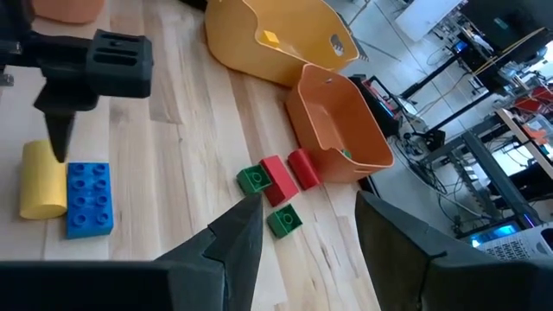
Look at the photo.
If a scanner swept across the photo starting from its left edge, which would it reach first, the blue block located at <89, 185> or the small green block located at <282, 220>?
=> The blue block
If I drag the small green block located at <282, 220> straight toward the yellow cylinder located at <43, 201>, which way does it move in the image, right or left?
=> Left
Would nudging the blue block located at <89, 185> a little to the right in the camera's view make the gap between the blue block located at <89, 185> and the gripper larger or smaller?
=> Smaller
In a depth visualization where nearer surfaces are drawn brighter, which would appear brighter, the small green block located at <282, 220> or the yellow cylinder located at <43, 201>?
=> The yellow cylinder
